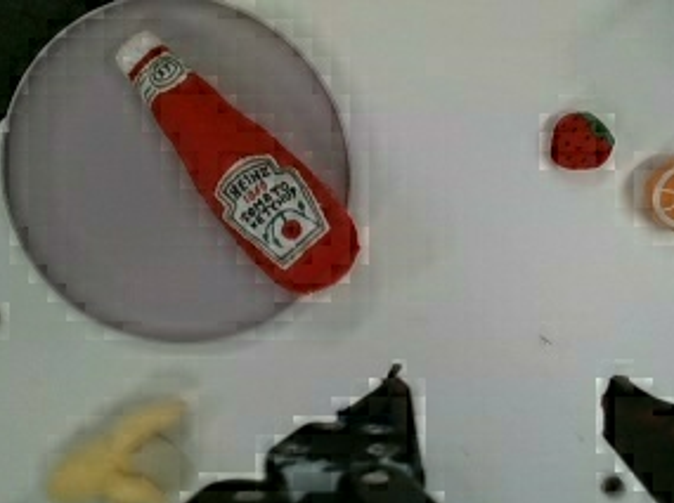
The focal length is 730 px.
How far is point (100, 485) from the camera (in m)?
0.515
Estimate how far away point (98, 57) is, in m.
0.510
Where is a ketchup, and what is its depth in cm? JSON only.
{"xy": [235, 180], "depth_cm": 47.3}
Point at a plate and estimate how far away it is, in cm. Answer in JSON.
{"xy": [81, 258], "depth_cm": 51.0}
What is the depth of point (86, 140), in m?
0.508
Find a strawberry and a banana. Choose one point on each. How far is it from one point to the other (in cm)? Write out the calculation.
Strawberry: at (580, 140), depth: about 53.9 cm
Banana: at (112, 461), depth: about 51.8 cm
Gap across the image: about 40.9 cm
Depth gap = 53.9 - 51.8 = 2.1 cm
Straight-line distance = sqrt(gap across the image^2 + depth gap^2) = sqrt(40.9^2 + 2.1^2) = 41.0 cm
